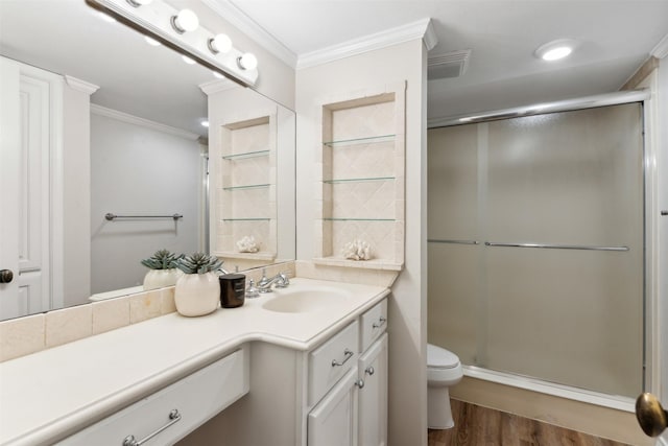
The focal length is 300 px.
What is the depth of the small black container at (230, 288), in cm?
125.3
